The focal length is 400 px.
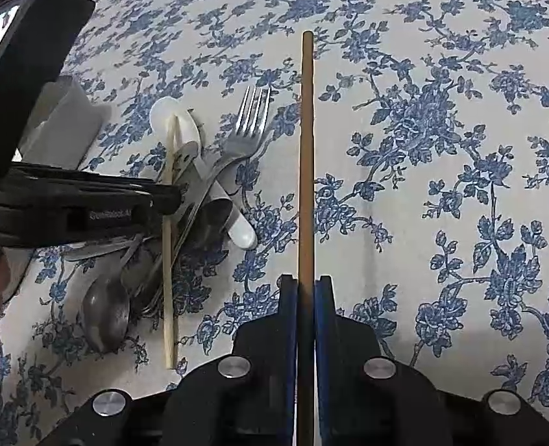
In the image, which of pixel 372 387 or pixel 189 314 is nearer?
pixel 372 387

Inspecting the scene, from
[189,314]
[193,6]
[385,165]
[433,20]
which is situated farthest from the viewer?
[193,6]

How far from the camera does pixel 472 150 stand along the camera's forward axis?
23.1cm

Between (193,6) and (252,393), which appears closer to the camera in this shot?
(252,393)

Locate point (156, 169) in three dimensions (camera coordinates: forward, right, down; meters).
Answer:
(0.296, -0.091, -0.040)

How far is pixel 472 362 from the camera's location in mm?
169

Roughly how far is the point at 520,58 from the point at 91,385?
39.7 cm

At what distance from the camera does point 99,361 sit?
220mm

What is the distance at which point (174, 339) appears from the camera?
218 millimetres

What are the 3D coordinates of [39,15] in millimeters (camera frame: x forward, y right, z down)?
(116, -91, -75)

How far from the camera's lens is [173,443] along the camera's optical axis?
0.062 m

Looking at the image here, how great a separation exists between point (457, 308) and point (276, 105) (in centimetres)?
19.8

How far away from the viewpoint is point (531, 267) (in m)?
0.183

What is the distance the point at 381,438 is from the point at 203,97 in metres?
0.310

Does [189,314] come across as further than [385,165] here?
No

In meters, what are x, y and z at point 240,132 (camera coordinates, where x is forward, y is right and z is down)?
(0.291, -0.026, -0.067)

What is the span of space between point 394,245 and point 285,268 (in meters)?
0.062

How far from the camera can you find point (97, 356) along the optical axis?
0.731 feet

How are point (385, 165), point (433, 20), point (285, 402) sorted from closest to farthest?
point (285, 402) → point (385, 165) → point (433, 20)

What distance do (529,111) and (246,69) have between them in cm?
23.8

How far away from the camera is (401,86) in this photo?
0.278 metres

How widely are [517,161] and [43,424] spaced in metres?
0.350

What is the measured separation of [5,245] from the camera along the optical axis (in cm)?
11.9
